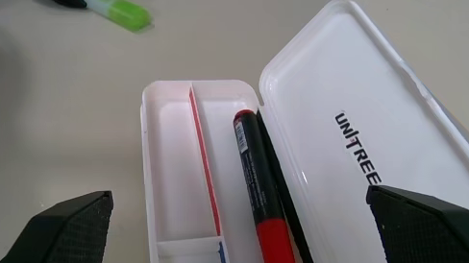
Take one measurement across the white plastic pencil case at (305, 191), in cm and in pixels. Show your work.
True size ≈ 15.7 cm
Opposite edges: (151, 262), (453, 125)
Size in pixels = √((453 - 151)² + (262 - 125)²) = 332 px
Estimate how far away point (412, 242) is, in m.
0.08
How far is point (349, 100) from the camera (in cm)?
21.0
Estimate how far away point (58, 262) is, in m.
0.07
